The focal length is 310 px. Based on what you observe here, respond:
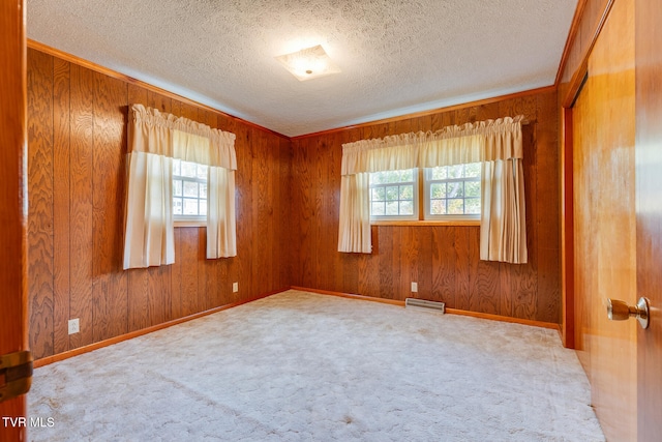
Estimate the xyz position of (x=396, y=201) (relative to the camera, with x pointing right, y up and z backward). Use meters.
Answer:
(0.85, 0.25, -3.97)

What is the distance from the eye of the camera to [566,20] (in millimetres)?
2078

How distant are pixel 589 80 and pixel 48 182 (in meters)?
3.77

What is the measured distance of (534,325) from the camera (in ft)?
10.1

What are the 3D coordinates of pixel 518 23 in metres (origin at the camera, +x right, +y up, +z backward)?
(1.30, 1.37, -2.12)

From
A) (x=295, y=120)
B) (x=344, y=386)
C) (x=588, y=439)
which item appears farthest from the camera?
(x=295, y=120)

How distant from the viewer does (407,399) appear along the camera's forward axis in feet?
6.05

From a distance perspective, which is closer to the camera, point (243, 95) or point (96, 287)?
point (96, 287)

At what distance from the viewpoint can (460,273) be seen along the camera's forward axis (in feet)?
11.5

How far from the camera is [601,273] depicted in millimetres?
1629

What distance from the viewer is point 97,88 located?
262 cm

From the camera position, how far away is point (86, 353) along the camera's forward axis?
246 centimetres

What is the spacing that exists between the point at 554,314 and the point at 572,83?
83.9 inches

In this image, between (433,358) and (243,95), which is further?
(243,95)

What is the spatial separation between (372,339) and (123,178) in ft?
8.80

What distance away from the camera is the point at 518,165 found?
10.3 feet

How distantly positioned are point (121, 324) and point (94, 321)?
22cm

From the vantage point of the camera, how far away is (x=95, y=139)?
8.55ft

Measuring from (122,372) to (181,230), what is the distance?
4.96 ft

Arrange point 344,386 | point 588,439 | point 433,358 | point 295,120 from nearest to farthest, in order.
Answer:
point 588,439
point 344,386
point 433,358
point 295,120

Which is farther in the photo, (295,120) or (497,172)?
(295,120)

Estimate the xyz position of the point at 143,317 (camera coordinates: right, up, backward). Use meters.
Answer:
(-1.79, -0.92, -2.92)

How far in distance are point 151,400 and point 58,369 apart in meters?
0.96
